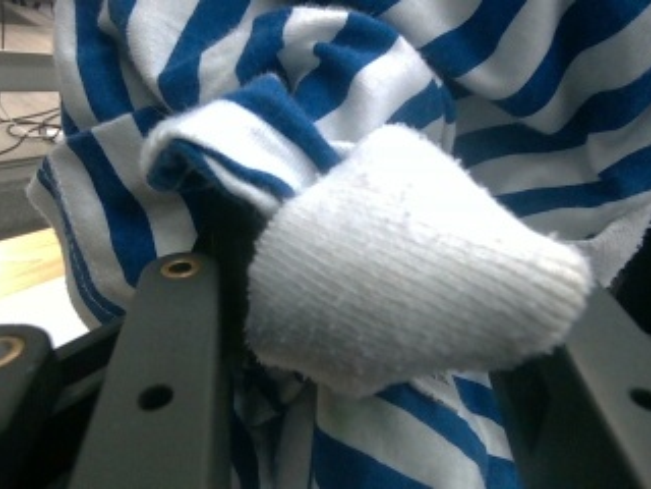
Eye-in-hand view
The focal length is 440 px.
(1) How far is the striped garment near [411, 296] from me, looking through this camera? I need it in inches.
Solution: 2.4
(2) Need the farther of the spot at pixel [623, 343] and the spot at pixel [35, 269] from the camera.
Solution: spot at pixel [35, 269]
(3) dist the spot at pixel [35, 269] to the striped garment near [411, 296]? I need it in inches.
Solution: 17.6
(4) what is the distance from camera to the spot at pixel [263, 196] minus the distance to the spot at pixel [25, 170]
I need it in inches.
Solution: -67.4
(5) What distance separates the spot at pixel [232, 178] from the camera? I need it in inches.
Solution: 2.9
